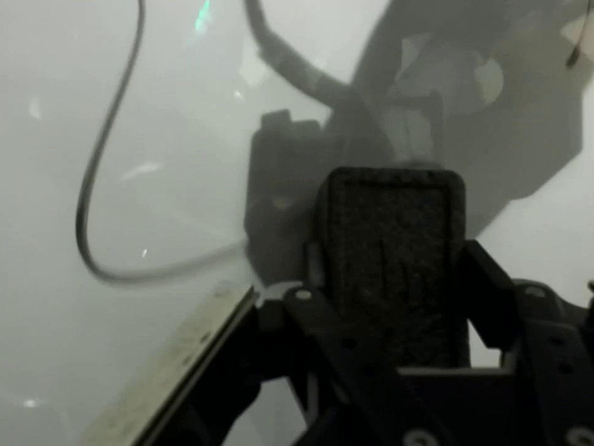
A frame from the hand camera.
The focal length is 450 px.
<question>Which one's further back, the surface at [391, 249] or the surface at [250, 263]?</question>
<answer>The surface at [250, 263].</answer>
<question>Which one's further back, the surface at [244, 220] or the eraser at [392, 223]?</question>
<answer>The surface at [244, 220].</answer>
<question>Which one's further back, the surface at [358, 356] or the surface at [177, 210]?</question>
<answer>The surface at [177, 210].</answer>
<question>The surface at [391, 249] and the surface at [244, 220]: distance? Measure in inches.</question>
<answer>2.4 in.</answer>
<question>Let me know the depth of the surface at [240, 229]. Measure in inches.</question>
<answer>7.0 in.</answer>
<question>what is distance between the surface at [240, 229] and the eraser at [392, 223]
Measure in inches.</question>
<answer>2.5 in.</answer>
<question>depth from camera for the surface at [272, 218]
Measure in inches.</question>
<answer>7.0 in.</answer>
